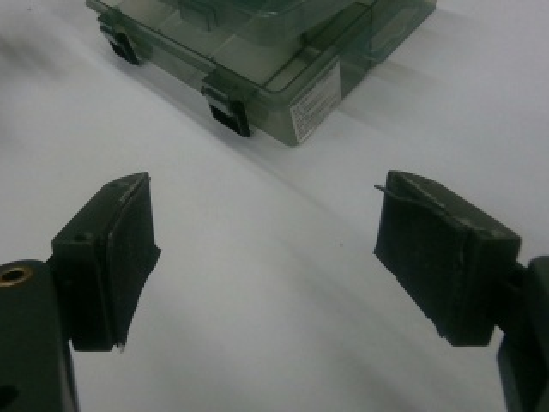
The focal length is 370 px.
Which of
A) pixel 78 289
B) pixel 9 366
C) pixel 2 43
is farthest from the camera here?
pixel 2 43

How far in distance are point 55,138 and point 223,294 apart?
17.3 centimetres

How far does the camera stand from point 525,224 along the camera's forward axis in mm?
154

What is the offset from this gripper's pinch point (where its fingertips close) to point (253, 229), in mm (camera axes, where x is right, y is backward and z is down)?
(-9, -65, 2)

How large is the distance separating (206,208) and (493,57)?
16.5 cm

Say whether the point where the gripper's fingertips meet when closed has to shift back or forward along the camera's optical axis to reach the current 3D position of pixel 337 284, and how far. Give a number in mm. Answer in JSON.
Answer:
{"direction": "forward", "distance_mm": 44}

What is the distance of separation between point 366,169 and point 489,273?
10.8cm

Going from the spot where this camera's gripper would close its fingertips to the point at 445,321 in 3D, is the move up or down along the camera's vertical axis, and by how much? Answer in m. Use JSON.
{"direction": "down", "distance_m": 0.017}

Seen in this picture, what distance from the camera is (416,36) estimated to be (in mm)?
219

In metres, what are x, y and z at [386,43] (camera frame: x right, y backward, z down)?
(0.058, -0.199, -0.084)

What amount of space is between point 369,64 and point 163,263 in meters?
0.148

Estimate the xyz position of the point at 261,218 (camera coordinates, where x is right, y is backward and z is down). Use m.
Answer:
(-0.007, -0.179, 0.006)

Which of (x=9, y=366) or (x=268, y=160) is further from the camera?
(x=268, y=160)

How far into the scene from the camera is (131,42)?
246mm

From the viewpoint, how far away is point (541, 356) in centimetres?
6.8

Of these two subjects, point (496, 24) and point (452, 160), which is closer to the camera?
point (452, 160)

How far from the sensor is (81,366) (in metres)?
0.160

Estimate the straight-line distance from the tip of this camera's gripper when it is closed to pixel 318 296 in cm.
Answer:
5.5

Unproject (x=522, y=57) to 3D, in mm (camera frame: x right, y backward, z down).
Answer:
(121, -195, -73)

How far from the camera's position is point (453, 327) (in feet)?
0.273

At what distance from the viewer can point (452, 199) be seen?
0.090 meters

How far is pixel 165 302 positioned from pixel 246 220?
0.177 feet

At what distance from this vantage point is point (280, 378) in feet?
0.469

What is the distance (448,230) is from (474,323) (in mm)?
20

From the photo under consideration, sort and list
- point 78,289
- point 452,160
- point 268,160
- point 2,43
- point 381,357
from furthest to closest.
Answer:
1. point 2,43
2. point 268,160
3. point 452,160
4. point 381,357
5. point 78,289

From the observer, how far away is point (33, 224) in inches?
8.23

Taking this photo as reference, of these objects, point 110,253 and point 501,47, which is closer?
point 110,253
